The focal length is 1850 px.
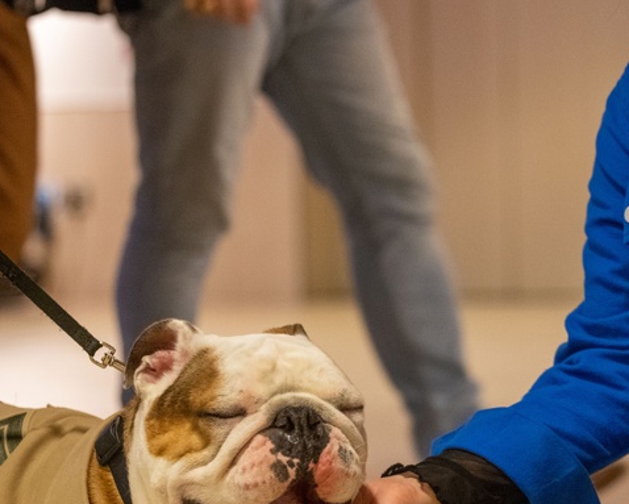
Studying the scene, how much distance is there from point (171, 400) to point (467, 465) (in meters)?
0.38

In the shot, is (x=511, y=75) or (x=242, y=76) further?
(x=511, y=75)

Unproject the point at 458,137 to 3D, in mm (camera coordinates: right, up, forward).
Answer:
(735, 584, 9422)

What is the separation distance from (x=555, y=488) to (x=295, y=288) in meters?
7.74

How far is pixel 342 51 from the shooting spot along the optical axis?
3775 mm

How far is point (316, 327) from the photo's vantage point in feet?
27.4

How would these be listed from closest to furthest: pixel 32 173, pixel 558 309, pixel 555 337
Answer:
pixel 32 173 → pixel 555 337 → pixel 558 309

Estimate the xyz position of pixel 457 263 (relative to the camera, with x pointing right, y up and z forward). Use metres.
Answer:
(0.73, -0.06, 9.49)

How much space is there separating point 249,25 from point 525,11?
5732 millimetres

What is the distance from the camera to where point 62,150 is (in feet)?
33.4

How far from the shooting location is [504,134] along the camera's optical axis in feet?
30.7

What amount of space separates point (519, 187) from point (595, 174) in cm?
719

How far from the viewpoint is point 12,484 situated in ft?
6.34

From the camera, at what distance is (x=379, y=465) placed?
14.7ft

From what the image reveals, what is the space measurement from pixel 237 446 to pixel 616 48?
7.69 m

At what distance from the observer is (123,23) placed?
3684 mm

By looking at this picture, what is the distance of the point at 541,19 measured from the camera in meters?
9.19

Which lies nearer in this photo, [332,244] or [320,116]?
[320,116]

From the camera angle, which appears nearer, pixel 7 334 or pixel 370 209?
pixel 370 209

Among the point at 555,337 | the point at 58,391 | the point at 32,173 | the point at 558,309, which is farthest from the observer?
the point at 558,309

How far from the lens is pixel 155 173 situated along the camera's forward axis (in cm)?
372

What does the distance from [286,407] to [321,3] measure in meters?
2.17

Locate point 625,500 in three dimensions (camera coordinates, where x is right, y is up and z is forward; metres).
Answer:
(0.70, -0.56, 4.15)
